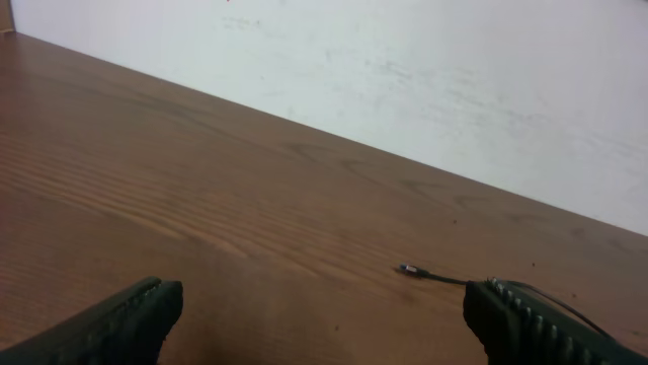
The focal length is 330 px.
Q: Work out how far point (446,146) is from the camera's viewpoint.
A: 60.9 cm
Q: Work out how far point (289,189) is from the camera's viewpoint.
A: 42.8 cm
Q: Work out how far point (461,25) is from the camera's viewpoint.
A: 51.1 cm
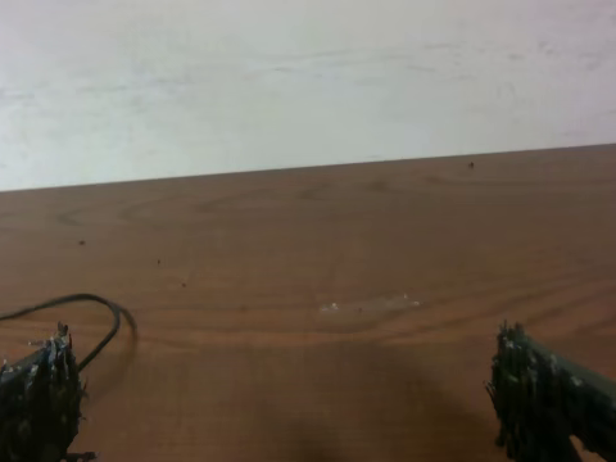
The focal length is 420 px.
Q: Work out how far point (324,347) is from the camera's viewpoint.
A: 31.8 cm
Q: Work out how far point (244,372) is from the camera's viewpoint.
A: 30.2 cm
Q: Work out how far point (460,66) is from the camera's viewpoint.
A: 54.7 cm
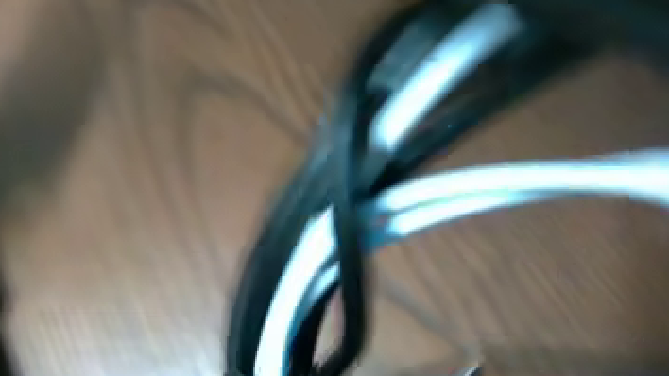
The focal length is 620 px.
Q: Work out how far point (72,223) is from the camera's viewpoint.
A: 33.6 cm
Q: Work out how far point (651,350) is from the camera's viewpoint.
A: 26.9 cm
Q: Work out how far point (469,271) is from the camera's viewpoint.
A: 29.4 cm
